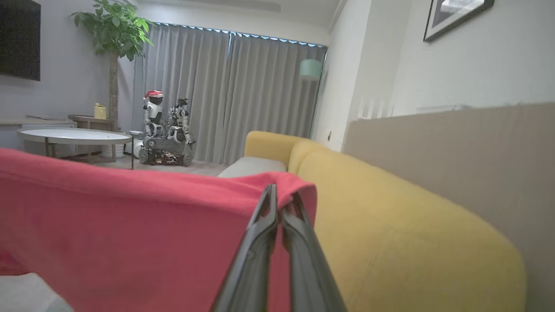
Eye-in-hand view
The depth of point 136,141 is 3.1 m.
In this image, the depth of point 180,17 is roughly 3.2 m.
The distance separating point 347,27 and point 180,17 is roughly 2.6 m.
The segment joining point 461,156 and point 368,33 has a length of 1.3 m.
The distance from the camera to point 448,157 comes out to 0.6 m.
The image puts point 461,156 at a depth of 0.5 m.
